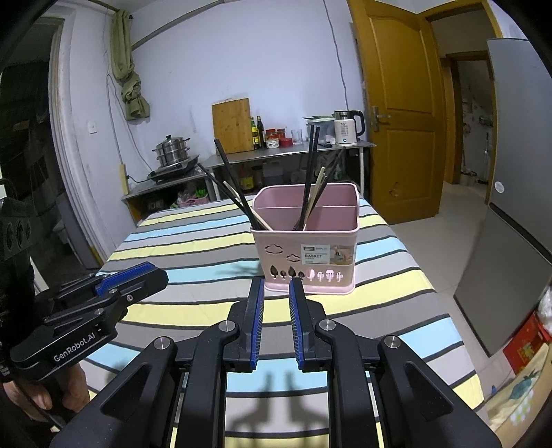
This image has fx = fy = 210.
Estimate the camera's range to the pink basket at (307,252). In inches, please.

10.9 in

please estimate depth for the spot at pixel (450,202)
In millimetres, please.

1833 mm

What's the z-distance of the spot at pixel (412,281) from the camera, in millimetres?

278 mm

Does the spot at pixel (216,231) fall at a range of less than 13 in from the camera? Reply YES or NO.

NO

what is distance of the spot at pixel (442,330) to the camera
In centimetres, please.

19.4 cm

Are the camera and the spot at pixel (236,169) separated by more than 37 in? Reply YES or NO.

YES

